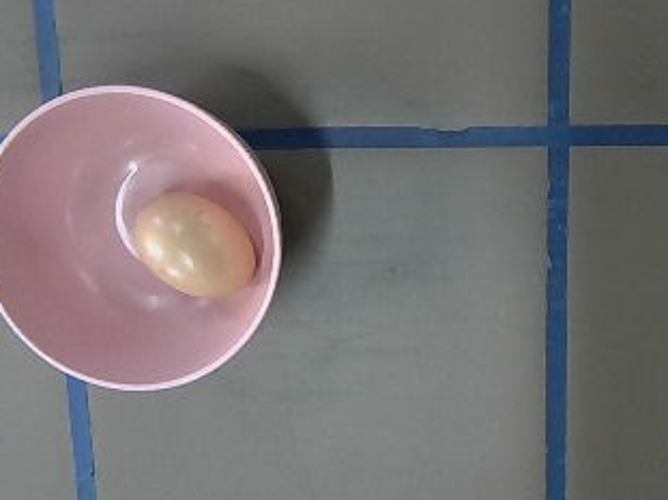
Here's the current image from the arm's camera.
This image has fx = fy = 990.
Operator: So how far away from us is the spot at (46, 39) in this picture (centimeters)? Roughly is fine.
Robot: 48
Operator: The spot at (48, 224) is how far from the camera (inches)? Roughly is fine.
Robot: 19
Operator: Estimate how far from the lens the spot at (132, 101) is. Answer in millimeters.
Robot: 434
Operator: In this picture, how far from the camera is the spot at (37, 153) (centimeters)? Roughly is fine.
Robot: 45
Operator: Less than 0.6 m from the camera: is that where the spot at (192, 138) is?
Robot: yes
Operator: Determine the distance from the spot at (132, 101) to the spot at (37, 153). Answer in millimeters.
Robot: 51
